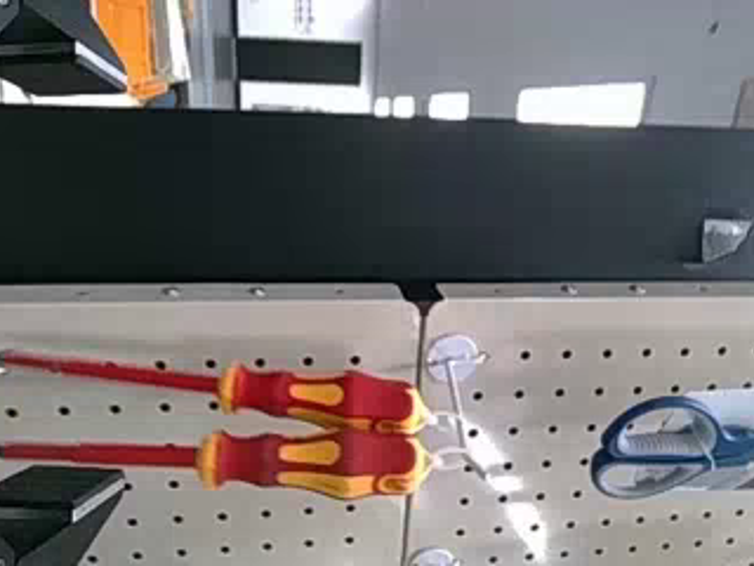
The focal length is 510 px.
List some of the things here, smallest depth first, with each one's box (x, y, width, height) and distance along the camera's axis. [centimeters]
1. orange plastic object: [198, 429, 233, 71], 21.8 cm
2. white pegboard hook: [426, 335, 62, 146], 32.0 cm

